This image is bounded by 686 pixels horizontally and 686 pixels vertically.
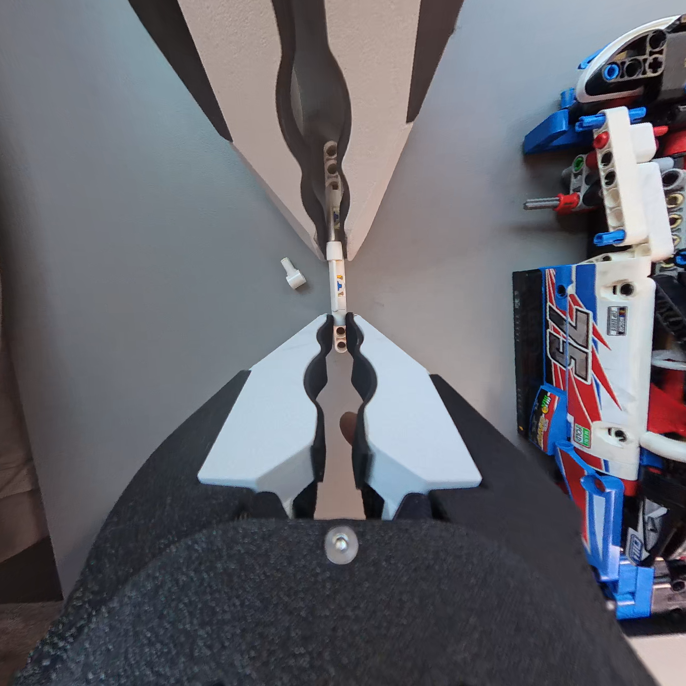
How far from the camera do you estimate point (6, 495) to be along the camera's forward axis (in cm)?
17.6

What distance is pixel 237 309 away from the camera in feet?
0.53

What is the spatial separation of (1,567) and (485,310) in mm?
453

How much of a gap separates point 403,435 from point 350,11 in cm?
11.1

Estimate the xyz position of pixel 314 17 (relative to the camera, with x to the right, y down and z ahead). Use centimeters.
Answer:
(-1.3, -15.2, 13.4)

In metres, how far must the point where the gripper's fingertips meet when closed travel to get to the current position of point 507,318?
0.09

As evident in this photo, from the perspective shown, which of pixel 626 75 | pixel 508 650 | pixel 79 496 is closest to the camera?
pixel 508 650

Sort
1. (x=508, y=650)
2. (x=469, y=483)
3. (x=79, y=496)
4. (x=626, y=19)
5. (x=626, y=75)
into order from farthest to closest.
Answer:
1. (x=79, y=496)
2. (x=626, y=19)
3. (x=626, y=75)
4. (x=469, y=483)
5. (x=508, y=650)

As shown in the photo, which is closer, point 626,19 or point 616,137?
point 616,137

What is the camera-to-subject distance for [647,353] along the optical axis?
11.6 centimetres

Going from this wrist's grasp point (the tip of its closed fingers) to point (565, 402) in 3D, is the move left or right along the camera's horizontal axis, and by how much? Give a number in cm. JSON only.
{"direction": "right", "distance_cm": 11.4}

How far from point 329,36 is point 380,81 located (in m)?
0.02

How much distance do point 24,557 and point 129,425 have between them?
8.30 inches

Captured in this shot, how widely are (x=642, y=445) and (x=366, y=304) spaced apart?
0.449 feet

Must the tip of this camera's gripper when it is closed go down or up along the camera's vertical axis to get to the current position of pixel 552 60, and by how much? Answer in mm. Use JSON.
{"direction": "up", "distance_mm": 121}

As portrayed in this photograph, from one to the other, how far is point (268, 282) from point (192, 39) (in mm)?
93

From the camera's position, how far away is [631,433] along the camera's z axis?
0.12 meters

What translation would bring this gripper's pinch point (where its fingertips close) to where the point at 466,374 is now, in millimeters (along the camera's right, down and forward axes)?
(72, 33, 15)

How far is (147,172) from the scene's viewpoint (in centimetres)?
14.7

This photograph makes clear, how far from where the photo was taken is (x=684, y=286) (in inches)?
4.33

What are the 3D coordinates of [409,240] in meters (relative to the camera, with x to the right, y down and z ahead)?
(0.036, -0.055, 0.154)

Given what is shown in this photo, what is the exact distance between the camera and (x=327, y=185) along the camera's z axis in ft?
0.47

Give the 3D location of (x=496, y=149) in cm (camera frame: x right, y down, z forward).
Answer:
(7.8, -9.8, 14.5)

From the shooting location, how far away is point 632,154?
0.11 metres

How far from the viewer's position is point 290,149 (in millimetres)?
102

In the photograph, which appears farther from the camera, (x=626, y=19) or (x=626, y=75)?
(x=626, y=19)
